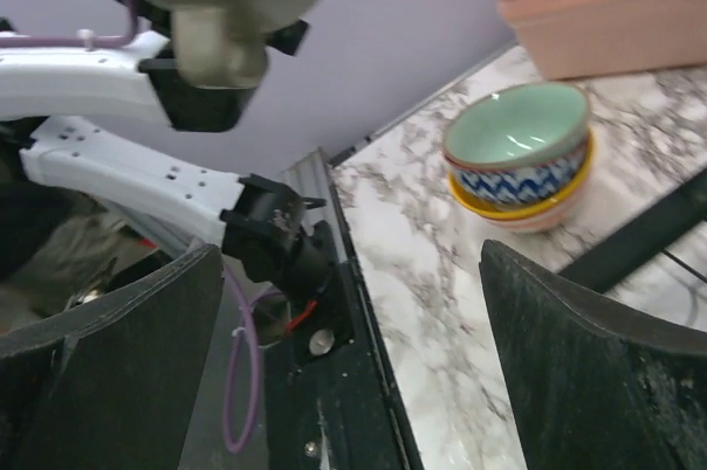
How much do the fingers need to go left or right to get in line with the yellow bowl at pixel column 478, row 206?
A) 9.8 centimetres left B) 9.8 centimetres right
B
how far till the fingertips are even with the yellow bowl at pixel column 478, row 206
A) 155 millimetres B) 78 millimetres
A
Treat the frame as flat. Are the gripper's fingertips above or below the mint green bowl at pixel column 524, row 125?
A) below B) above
A
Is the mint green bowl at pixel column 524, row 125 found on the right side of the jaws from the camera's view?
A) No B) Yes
B
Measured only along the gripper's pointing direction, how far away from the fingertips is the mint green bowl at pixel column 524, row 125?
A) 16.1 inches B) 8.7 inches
B
